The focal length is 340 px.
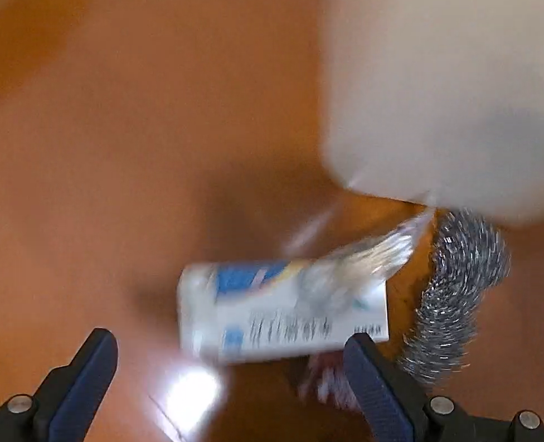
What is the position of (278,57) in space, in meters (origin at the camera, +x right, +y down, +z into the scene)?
(0.006, -0.097, 0.186)

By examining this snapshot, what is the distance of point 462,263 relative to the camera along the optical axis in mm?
168

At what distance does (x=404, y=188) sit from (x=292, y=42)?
0.110m

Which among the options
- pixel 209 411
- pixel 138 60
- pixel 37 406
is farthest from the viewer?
pixel 138 60

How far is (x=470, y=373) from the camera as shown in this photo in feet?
0.496

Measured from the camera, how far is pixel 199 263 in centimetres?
15.2

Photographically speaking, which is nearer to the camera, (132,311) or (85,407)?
(85,407)

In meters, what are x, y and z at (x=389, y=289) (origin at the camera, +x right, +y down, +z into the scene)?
(0.059, 0.033, 0.160)

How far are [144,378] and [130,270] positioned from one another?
0.051 m

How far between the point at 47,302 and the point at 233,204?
4.16 inches

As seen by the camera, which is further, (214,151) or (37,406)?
(214,151)

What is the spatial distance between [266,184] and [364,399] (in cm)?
10.7

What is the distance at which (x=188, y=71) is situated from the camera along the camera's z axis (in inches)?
7.01

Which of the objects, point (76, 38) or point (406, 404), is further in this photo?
point (76, 38)

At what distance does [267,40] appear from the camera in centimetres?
18.9

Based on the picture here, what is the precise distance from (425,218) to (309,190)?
0.216ft

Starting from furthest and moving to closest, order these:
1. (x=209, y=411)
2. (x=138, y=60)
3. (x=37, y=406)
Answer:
1. (x=138, y=60)
2. (x=209, y=411)
3. (x=37, y=406)

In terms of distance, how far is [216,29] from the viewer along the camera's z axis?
0.189 m

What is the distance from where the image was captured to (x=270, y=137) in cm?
17.1

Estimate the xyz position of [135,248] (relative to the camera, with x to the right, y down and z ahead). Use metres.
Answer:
(-0.063, 0.013, 0.150)

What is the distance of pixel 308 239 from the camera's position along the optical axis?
16.0 centimetres

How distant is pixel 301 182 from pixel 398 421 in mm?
119

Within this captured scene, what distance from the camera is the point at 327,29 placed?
19.7cm
